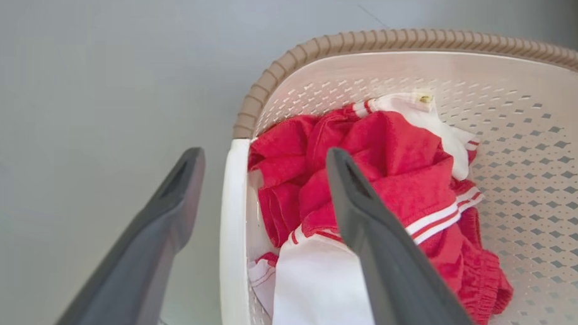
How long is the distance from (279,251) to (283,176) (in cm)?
5.8

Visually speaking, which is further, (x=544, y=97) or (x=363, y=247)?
(x=544, y=97)

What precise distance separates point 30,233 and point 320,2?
32.7 centimetres

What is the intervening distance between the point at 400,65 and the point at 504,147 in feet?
0.47

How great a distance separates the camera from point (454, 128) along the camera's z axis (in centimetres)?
28.1

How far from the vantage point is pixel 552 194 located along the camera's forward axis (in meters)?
0.25

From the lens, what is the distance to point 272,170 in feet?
0.75

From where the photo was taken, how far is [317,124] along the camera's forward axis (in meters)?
0.23

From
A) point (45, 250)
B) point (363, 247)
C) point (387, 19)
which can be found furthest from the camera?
point (387, 19)

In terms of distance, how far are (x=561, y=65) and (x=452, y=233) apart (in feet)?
0.44

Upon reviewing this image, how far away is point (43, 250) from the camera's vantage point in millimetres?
224

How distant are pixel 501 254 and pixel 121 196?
33.0 centimetres

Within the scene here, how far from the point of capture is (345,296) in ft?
0.73

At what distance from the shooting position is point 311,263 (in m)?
0.22

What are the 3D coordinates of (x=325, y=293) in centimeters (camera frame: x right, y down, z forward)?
(2.4, 9.0, 22.1)

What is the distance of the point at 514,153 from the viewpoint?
0.27 meters

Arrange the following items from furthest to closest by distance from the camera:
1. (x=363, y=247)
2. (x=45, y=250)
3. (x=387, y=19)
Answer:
1. (x=387, y=19)
2. (x=45, y=250)
3. (x=363, y=247)

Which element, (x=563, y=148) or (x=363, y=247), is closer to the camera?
(x=363, y=247)

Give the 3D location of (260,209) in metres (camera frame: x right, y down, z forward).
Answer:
(-0.023, 0.035, 0.237)

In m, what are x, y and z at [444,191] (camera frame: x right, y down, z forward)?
(0.110, 0.020, 0.233)

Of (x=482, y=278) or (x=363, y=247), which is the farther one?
(x=482, y=278)

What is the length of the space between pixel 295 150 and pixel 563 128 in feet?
0.65

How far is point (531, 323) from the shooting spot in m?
0.24
